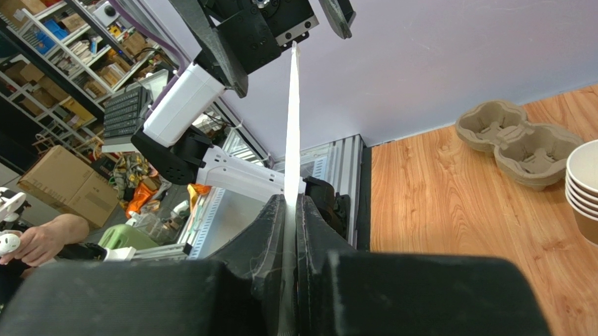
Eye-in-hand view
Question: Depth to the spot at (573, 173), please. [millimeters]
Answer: ~401 millimeters

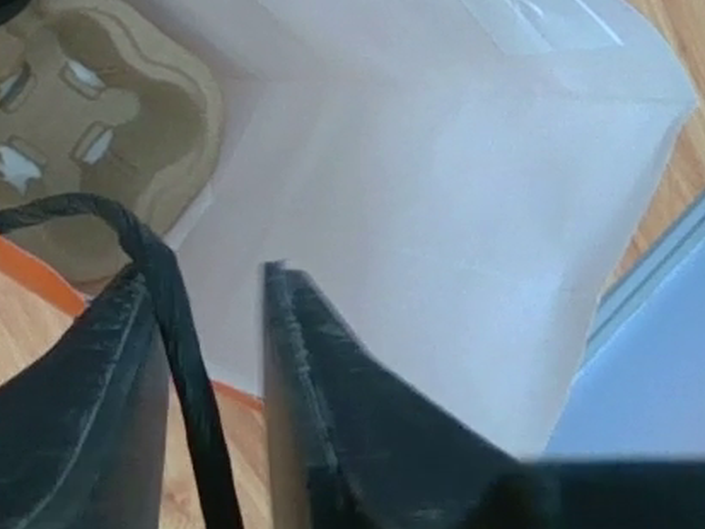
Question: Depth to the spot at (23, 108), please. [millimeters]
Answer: ~443 millimeters

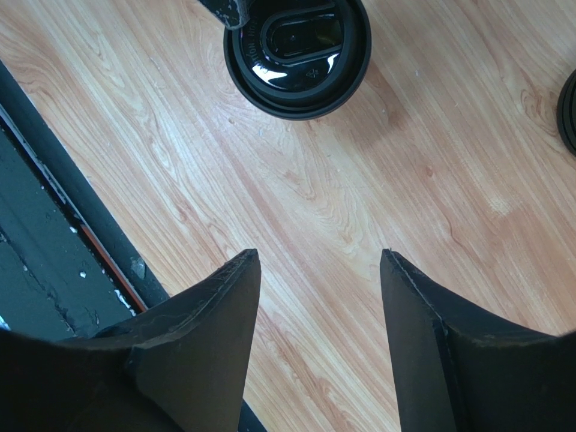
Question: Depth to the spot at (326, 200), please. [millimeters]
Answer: ~338 millimeters

